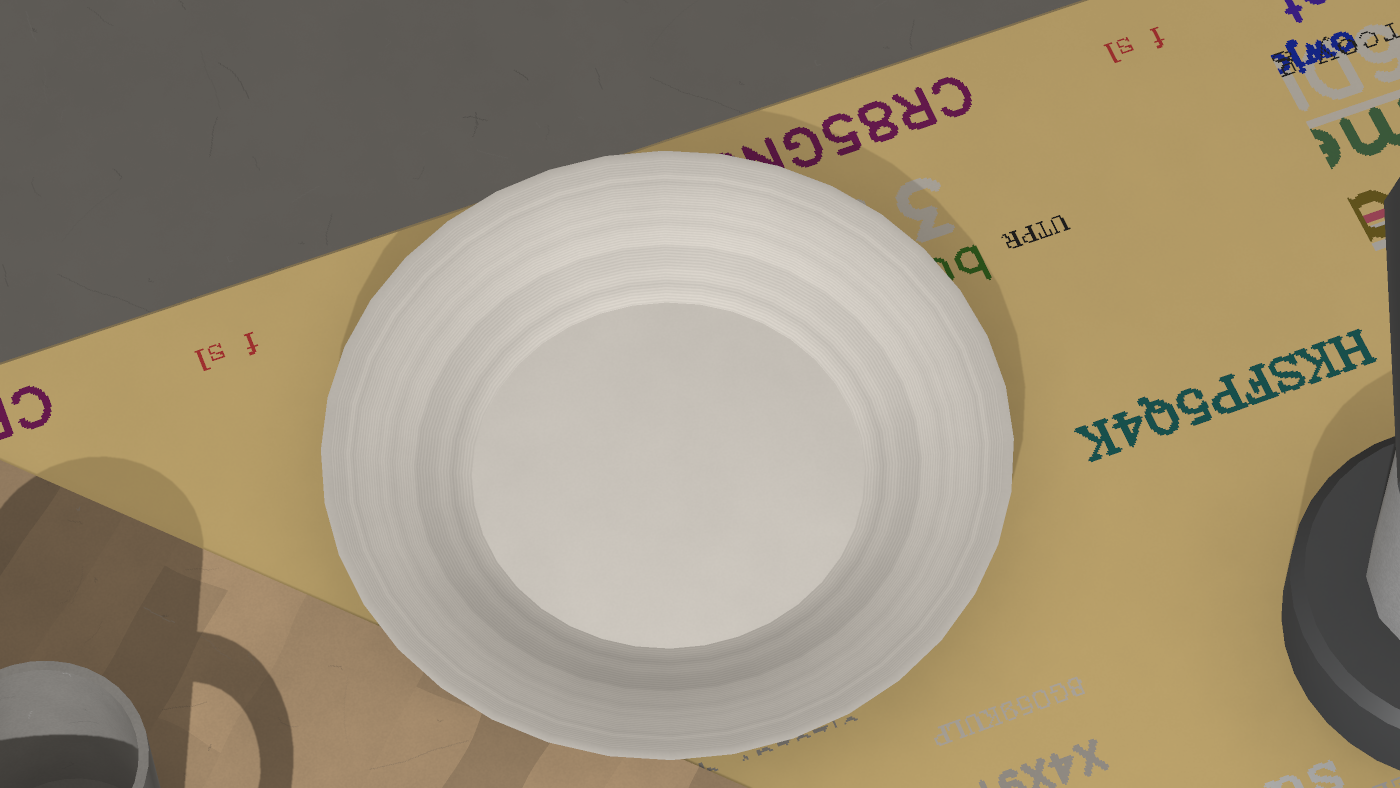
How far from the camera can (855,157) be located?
156.3cm

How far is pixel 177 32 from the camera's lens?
2.61 metres

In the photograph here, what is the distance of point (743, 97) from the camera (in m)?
2.58

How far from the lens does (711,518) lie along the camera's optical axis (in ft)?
4.90

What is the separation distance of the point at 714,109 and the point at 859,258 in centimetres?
106.2

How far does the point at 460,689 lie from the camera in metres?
1.44

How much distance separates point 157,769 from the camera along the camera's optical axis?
145.5cm

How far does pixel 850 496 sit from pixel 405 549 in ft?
0.47

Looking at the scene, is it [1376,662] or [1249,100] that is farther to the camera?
[1249,100]

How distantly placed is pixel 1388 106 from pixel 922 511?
22.6 cm

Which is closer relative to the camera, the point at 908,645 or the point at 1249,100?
the point at 908,645

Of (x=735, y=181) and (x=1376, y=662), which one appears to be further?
(x=735, y=181)

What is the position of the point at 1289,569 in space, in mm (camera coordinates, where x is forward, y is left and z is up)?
(1457, -183, -55)

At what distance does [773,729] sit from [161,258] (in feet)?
3.79

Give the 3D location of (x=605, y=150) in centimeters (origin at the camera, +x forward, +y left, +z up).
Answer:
(256.7, 5.2, 13.3)

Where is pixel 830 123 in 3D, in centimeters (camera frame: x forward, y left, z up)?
(157.0, -4.4, 9.1)

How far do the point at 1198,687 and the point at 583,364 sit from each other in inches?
8.87

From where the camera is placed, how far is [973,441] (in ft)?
4.89

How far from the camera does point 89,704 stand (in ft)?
4.59

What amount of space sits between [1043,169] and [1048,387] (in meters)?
0.08

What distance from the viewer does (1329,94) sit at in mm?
1574
